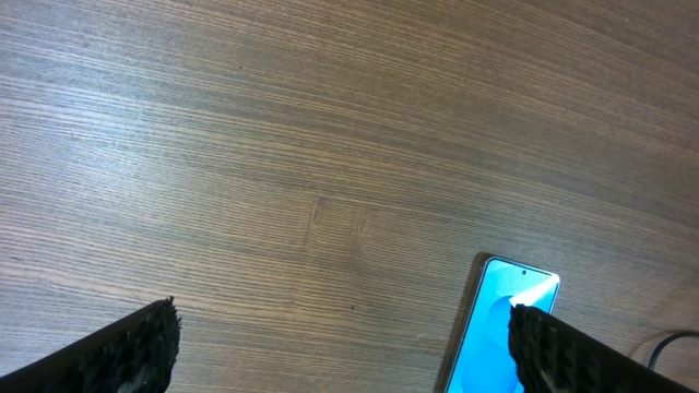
### Looking at the image, how far left or right of the fingertips is the phone at [513, 283]? Roughly is fine.
5 in right

### How much does the wrist need to advance for the fingertips to be even with the phone at [513, 283]? Roughly is fine.
6 in

